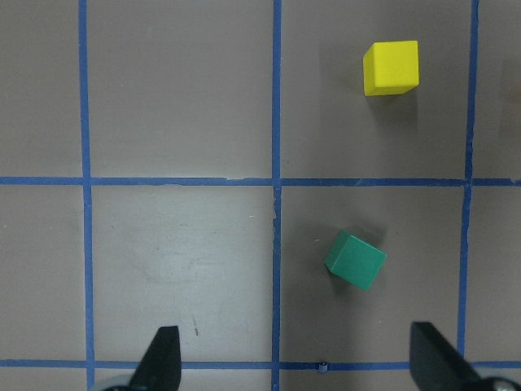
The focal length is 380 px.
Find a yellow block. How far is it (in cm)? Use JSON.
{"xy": [391, 68], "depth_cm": 41.8}
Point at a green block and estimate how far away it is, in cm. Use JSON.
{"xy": [355, 259], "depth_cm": 42.9}
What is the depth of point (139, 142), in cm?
47.0
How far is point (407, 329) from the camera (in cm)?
48.7
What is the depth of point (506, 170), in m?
0.475
